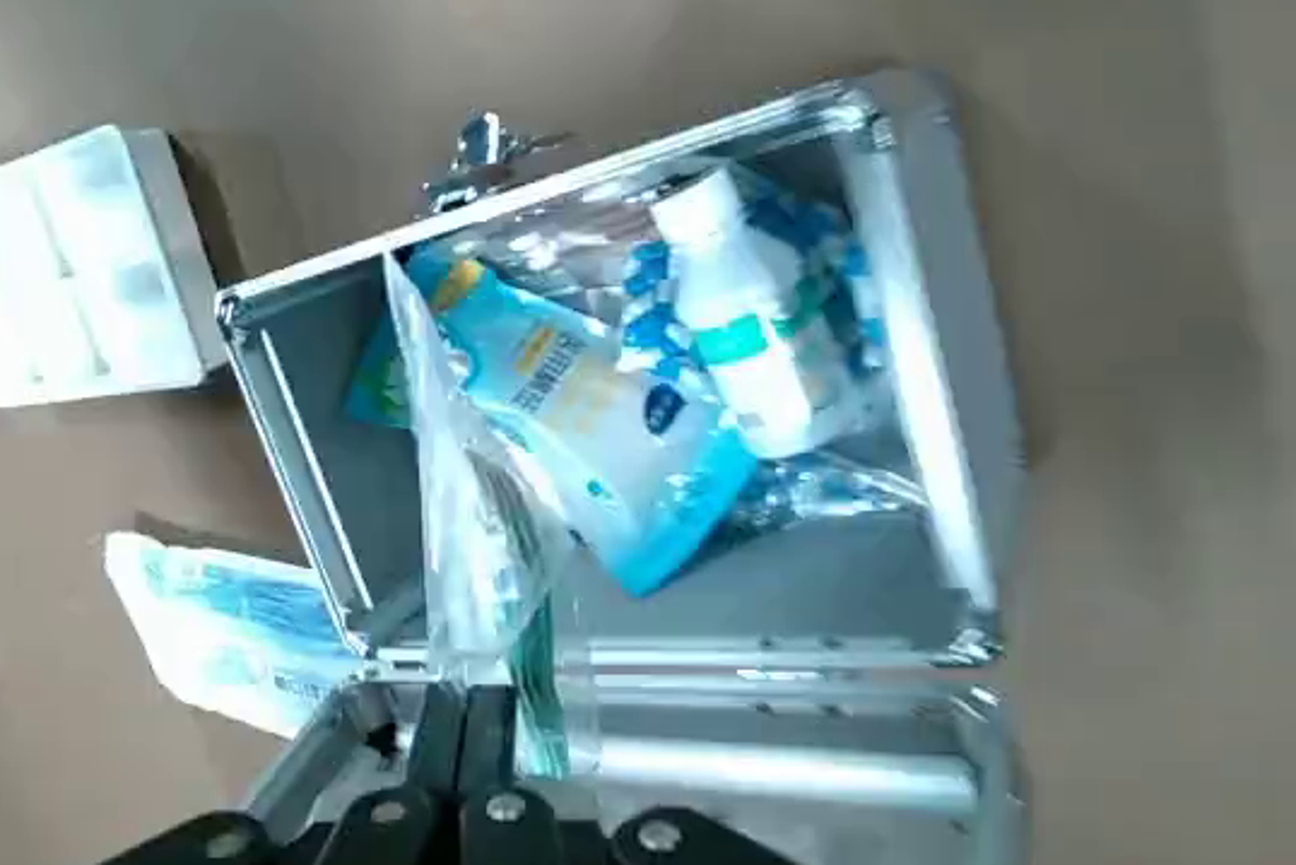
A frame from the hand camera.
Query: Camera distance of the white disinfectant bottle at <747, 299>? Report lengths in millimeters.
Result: Around 303 mm
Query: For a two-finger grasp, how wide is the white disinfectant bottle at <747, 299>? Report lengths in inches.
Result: Around 2 in
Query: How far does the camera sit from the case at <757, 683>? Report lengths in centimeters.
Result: Around 29 cm
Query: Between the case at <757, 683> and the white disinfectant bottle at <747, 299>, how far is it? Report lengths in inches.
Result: Around 5 in
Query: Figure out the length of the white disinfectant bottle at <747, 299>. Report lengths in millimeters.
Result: Around 95 mm
